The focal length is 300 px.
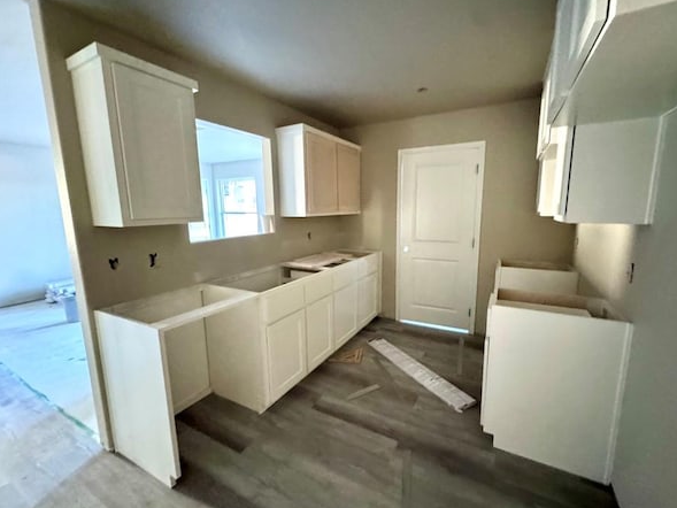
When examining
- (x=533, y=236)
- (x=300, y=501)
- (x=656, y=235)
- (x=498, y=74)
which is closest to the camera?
(x=656, y=235)

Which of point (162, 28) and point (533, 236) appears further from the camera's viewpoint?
point (533, 236)

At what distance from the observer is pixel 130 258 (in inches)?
75.6

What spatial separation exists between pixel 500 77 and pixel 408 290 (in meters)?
2.41

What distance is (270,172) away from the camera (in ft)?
9.58

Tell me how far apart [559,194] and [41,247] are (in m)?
7.16

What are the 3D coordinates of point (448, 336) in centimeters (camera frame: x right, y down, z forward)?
(129, 95, 342)

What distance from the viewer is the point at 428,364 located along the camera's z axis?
2.82 metres

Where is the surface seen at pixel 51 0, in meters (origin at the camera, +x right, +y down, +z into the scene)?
(-1.42, -1.26, 1.53)

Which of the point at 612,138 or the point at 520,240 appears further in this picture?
the point at 520,240

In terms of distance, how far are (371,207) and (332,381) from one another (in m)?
2.21

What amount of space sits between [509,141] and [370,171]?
1583 mm

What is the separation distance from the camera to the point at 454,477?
1657 mm

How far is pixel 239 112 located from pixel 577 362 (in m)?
2.94

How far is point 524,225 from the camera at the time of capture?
3.08m

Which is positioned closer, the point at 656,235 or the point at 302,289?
the point at 656,235

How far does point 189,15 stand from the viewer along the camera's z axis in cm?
163

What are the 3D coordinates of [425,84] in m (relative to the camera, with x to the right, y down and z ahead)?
(0.75, -1.44, 2.51)

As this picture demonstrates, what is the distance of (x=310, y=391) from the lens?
8.05ft

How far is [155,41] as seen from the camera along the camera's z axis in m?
1.91

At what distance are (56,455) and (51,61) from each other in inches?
89.1

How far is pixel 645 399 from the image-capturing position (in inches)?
50.3

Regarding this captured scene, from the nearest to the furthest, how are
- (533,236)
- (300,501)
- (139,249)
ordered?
(300,501), (139,249), (533,236)
